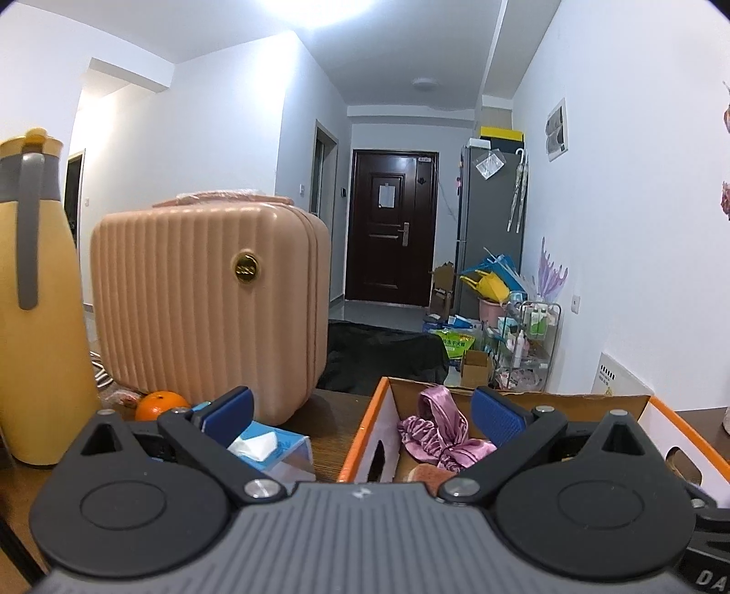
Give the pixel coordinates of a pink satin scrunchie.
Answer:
(438, 434)

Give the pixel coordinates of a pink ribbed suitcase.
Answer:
[205,302]

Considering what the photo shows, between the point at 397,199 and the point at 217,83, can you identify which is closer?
the point at 217,83

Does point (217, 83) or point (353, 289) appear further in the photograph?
point (353, 289)

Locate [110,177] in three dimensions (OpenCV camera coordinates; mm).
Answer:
(-2709, -1363, 2713)

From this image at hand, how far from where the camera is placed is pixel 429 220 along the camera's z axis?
14.563 ft

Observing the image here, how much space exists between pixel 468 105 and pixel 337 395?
4293 millimetres

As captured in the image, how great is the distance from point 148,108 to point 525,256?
3.838 meters

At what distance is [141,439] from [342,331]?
114.1 centimetres

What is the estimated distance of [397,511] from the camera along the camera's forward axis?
0.052 metres

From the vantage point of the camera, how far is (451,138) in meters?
4.096

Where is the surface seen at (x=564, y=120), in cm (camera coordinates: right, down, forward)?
(119.3, -109.3, 155.0)

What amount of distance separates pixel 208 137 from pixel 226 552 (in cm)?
312.8

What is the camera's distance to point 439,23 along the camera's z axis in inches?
77.72

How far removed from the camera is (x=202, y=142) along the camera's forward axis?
2.479 meters

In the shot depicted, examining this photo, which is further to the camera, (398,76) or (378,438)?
(398,76)

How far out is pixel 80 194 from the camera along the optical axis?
2834mm

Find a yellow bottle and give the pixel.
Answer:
(37, 302)

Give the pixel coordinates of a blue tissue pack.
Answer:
(269,446)

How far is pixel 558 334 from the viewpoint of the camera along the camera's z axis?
170.8 centimetres

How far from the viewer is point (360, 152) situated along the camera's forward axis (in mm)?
4410
